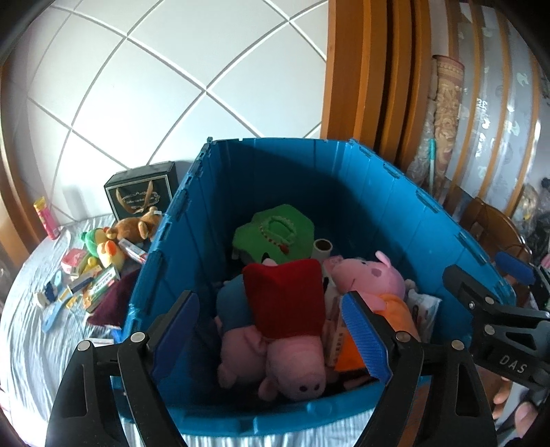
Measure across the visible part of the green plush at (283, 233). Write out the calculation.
Physical size ≈ 20.7 cm
Edge pixels: (234, 234), (314, 233)
Apparent size = √((314 − 234)² + (234 − 233)²) = 80 px
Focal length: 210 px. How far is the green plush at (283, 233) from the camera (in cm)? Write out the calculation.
Distance from the camera = focal length × physical size ÷ apparent size = 210 × 20.7 ÷ 80 = 54.3 cm
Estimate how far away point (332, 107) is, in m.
0.644
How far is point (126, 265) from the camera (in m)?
0.522
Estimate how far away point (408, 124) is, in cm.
70.5
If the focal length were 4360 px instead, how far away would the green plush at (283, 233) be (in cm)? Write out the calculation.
Distance from the camera = focal length × physical size ÷ apparent size = 4360 × 20.7 ÷ 80 = 1128.2 cm
